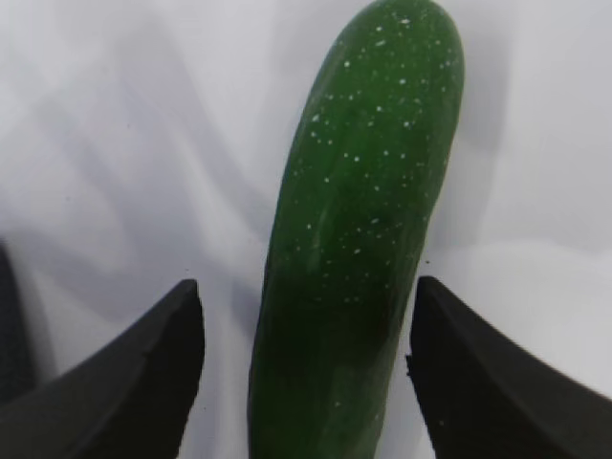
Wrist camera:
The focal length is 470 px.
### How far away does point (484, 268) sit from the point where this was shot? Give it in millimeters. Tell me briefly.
About 155 millimetres.

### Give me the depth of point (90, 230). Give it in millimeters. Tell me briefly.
Depth: 212 millimetres.

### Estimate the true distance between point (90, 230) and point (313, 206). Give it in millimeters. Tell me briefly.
Straight line: 131 millimetres.

